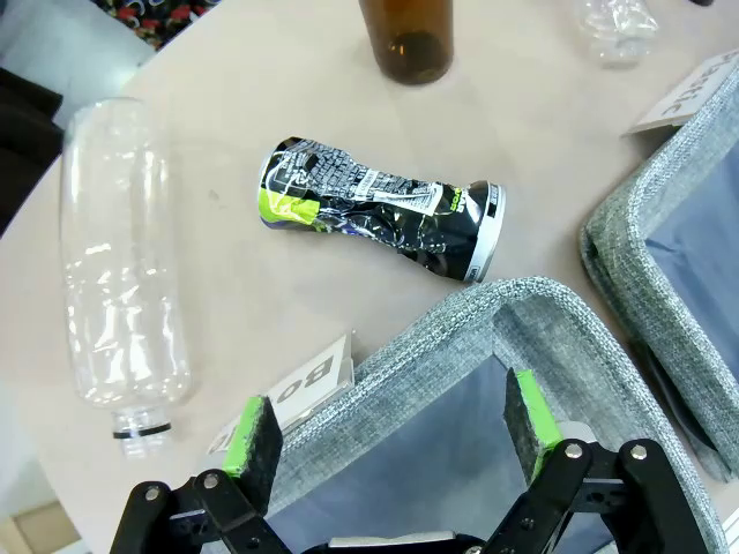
the crushed black can at column 380, row 209 depth estimate (metres): 0.209
the surface at column 445, row 82 depth estimate (metres): 0.256
the surface at column 452, row 113 depth estimate (metres): 0.253
the surface at column 587, row 43 depth estimate (metres): 0.242
the surface at column 56, row 291 depth estimate (metres): 0.292
the surface at column 419, row 31 depth estimate (metres): 0.204
depth at the surface at column 430, row 495 (metres): 0.230
the surface at column 662, row 427 depth estimate (metres): 0.144
